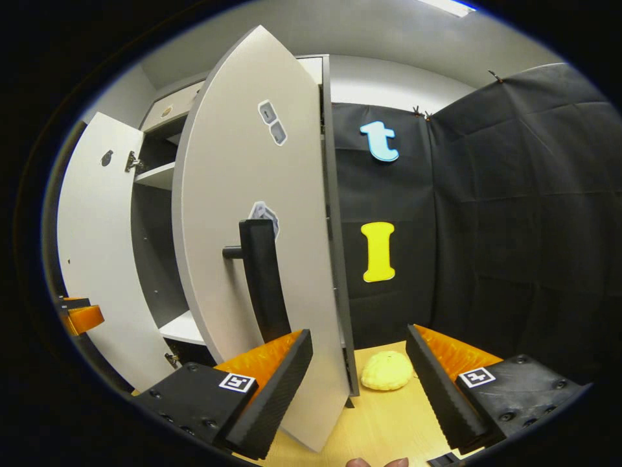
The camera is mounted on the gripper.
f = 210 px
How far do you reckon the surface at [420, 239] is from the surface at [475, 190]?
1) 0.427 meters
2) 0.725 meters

1

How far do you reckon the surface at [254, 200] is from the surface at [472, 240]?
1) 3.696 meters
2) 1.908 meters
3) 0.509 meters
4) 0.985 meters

4

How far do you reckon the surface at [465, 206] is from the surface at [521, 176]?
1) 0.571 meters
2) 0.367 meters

2

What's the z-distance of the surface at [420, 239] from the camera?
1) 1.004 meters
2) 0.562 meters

1

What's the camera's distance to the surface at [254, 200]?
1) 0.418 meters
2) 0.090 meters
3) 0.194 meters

3

